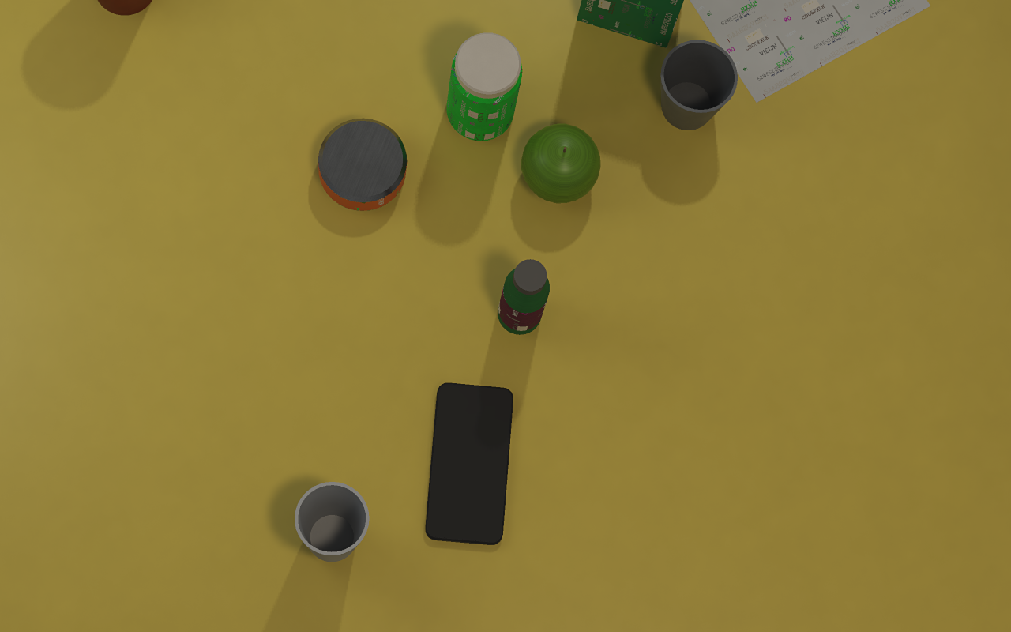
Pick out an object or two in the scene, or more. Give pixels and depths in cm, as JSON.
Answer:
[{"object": "phone", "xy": [469, 464], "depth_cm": 225.7}, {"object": "cup", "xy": [332, 520], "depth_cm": 223.9}]

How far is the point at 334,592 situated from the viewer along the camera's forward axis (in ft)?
7.300

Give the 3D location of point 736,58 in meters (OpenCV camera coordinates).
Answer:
(0.230, -0.256, 2.391)

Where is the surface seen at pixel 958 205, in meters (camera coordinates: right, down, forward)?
(0.446, -0.109, 2.367)

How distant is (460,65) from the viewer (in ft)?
7.313

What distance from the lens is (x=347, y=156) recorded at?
2300 mm

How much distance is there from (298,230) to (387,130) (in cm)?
12.9

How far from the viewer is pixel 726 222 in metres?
2.346

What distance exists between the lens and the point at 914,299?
2338 mm

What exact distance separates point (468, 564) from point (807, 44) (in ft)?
2.051

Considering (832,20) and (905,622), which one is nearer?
(905,622)

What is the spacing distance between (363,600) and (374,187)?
39.1 centimetres

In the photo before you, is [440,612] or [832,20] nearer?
[440,612]

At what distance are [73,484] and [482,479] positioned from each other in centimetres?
38.0

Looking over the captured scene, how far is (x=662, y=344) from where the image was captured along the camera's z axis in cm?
230.9

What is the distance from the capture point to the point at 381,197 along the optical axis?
2.295m

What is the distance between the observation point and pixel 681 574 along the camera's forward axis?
225.2 centimetres

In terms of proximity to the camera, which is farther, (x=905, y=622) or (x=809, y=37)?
(x=809, y=37)
